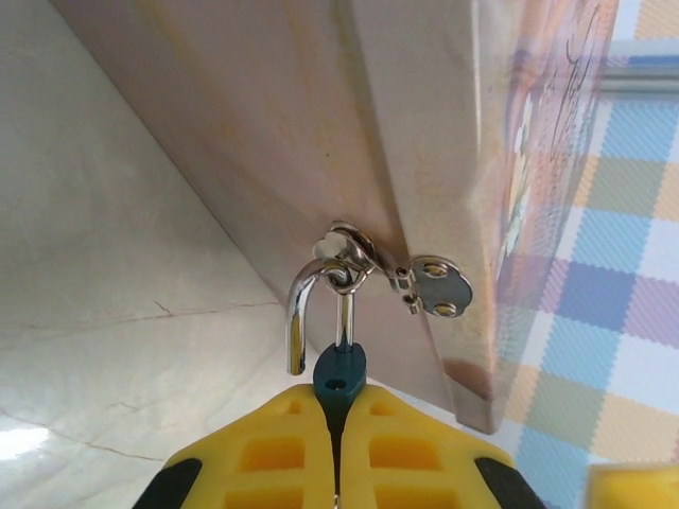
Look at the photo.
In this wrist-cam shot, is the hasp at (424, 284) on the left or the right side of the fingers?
right

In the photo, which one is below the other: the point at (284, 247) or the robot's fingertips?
the robot's fingertips

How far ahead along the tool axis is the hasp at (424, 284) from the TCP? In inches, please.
0.2

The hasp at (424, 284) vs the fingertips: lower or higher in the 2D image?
higher

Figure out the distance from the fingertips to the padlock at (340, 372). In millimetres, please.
11

